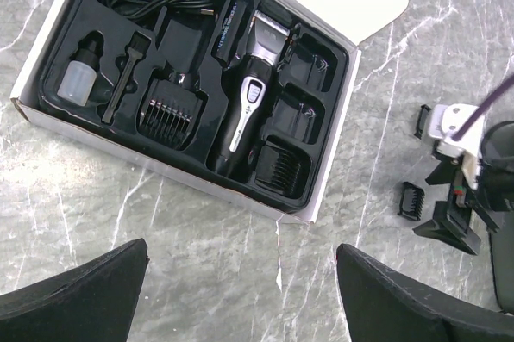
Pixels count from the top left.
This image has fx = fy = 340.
Question: In a horizontally flipped copy of this photo, is the black hair clipper to the left or right of the small white bottle at (x=78, y=82)?
Answer: left

Question: Is the part of the box at (x=347, y=26) lost if only the right half of the frame is kept?
Answer: no

Question: Name the side of the small white bottle at (x=78, y=82) where the black hair clipper isn't, right or left.
Answer: left

